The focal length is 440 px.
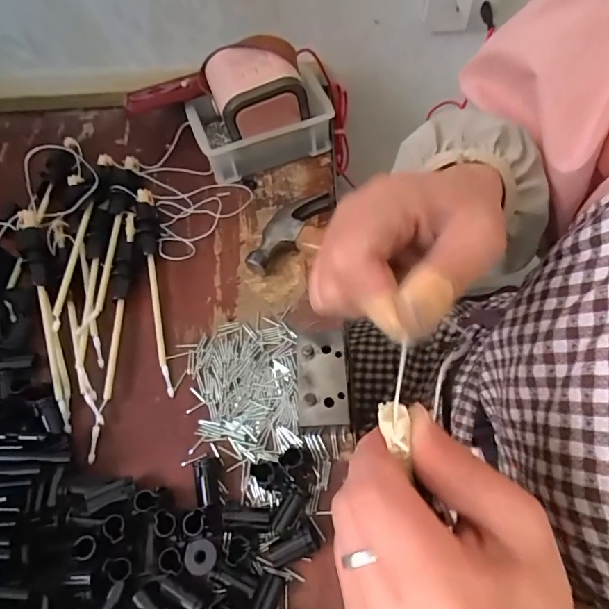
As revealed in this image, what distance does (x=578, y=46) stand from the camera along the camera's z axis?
0.222 meters

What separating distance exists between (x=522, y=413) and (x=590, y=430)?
0.162 feet

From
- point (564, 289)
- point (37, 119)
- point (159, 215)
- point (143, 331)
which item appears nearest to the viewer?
point (564, 289)

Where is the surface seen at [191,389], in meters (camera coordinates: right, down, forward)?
(-0.102, 0.077, 0.400)

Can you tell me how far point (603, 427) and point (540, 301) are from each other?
7.4 cm

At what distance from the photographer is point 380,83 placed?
2.052 ft

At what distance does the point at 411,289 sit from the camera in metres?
0.163

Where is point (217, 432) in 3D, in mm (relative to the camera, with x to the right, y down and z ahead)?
(-74, 109, 379)

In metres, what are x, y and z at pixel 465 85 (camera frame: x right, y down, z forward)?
(0.105, -0.144, 0.286)

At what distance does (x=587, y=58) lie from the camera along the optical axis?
0.727ft

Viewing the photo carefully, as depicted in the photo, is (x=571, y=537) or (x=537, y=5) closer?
(x=571, y=537)

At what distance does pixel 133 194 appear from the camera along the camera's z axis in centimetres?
48.8

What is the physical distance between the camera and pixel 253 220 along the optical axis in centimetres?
48.1

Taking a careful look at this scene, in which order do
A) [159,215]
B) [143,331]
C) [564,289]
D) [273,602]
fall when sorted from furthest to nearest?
1. [159,215]
2. [143,331]
3. [273,602]
4. [564,289]

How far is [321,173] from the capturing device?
1.649 ft

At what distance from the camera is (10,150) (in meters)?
0.555

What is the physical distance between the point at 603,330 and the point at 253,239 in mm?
343

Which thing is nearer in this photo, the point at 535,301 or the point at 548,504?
the point at 548,504

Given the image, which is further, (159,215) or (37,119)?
(37,119)

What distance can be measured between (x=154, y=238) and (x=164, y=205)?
48 mm

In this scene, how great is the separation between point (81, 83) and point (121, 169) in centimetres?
16.9

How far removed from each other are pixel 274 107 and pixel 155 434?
32.7 centimetres

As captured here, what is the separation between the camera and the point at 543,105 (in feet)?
0.789
